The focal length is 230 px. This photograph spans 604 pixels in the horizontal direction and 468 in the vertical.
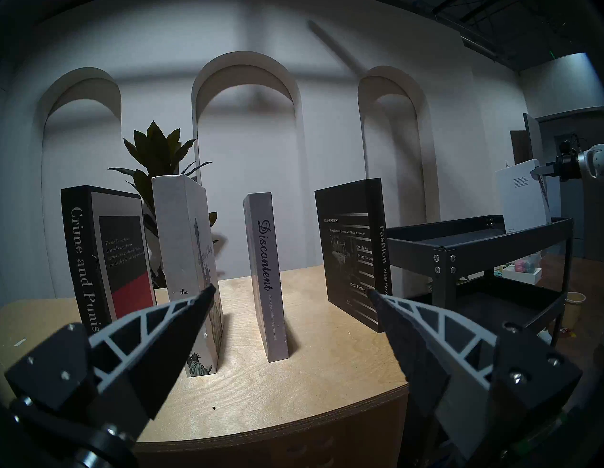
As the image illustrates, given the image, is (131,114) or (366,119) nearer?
(131,114)

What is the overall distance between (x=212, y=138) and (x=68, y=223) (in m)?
1.687

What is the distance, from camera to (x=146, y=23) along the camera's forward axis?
4.264ft

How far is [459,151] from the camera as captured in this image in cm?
215.9

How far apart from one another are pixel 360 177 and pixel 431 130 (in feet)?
3.065

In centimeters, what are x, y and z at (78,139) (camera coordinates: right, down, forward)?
(-168.0, -71.3, 138.8)

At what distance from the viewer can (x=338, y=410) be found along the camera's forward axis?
23.0cm

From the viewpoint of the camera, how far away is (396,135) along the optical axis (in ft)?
7.098

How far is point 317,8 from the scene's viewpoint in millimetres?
1674

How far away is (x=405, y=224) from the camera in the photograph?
2243 mm

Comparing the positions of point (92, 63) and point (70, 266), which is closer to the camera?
point (70, 266)

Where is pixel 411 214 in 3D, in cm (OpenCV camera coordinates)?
(108.7, -18.7, 225.5)

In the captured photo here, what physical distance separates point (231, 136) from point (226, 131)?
0.047 meters

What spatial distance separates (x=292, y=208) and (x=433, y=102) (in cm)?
171.6

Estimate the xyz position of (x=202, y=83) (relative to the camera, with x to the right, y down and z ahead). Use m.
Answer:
(-0.762, -1.159, 1.623)

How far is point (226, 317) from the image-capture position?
0.479m

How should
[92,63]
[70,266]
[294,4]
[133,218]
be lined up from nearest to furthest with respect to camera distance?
1. [70,266]
2. [133,218]
3. [92,63]
4. [294,4]

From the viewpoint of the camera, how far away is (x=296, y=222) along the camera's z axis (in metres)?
1.917

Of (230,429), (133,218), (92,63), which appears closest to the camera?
(230,429)

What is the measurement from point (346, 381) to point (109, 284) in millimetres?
329

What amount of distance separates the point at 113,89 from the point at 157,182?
6.614 feet

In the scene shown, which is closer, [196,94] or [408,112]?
[196,94]

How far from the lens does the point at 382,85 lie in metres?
2.092
